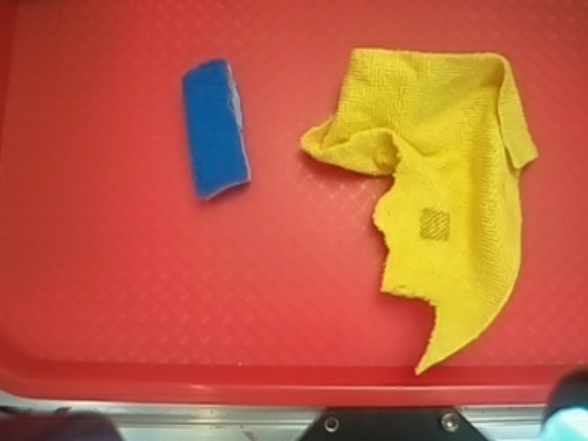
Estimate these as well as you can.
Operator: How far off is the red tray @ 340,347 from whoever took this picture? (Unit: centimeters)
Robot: I'd estimate 28.1 centimeters.
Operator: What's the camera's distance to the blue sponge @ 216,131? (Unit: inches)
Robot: The blue sponge @ 216,131 sits about 11.3 inches away.
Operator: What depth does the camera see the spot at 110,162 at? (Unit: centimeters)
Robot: 30.6 centimeters.
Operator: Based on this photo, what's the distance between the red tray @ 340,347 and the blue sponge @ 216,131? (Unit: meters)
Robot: They're about 0.130 meters apart.
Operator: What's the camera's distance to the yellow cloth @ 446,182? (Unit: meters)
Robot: Close to 0.276 meters.
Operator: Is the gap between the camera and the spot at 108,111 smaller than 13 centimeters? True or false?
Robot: False.
